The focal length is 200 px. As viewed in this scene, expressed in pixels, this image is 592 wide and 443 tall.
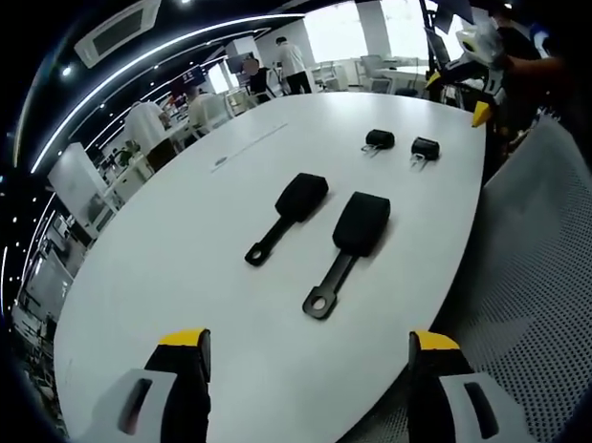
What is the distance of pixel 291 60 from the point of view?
2399mm

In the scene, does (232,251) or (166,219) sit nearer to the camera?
(232,251)

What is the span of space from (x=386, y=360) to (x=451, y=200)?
238 mm

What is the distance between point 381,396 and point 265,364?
12.0 centimetres

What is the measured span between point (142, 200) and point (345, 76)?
4521 mm

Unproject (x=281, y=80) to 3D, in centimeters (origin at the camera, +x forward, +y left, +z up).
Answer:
(266.2, 25.8, 225.3)

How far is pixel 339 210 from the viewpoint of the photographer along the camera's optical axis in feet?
0.929

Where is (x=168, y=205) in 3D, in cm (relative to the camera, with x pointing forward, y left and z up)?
(47.3, 34.6, 4.8)

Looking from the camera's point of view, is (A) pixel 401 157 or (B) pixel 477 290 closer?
(B) pixel 477 290

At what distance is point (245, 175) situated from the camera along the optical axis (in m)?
0.433

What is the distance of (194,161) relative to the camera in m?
0.640

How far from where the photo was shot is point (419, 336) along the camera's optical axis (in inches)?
3.09

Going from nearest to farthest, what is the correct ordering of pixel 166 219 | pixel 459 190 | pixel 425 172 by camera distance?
1. pixel 459 190
2. pixel 425 172
3. pixel 166 219

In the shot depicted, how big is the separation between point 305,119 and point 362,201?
18.29 inches

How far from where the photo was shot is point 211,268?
27.9cm

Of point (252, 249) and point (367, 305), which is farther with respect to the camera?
point (252, 249)

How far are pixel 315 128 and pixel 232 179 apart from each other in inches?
10.33

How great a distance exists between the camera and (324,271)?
0.741 feet

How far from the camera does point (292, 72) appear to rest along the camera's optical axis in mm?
2543

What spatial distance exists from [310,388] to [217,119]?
241.1 centimetres

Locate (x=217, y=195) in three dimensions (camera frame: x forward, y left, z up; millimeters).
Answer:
(415, 170, 58)

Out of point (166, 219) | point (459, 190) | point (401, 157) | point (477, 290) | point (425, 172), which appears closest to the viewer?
point (477, 290)

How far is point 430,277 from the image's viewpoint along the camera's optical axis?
180 millimetres
